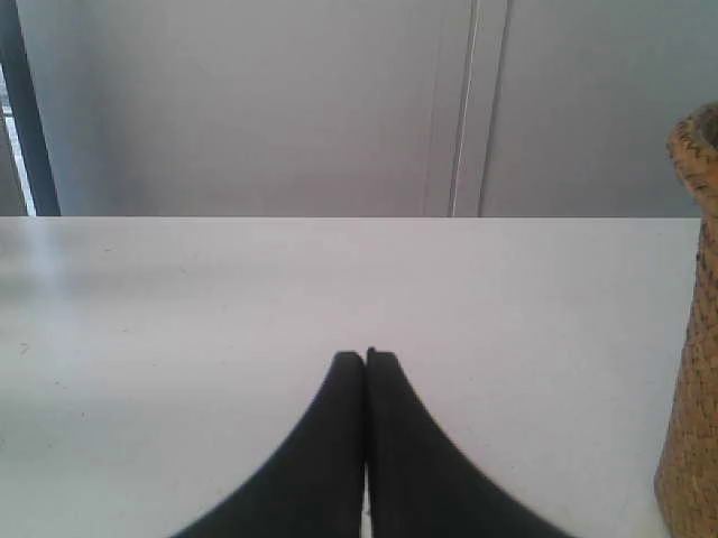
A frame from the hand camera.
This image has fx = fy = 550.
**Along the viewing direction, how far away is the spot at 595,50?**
41.8 inches

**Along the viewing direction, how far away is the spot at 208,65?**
39.4 inches

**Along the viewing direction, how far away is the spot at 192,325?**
19.7 inches

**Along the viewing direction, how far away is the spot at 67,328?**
19.2 inches

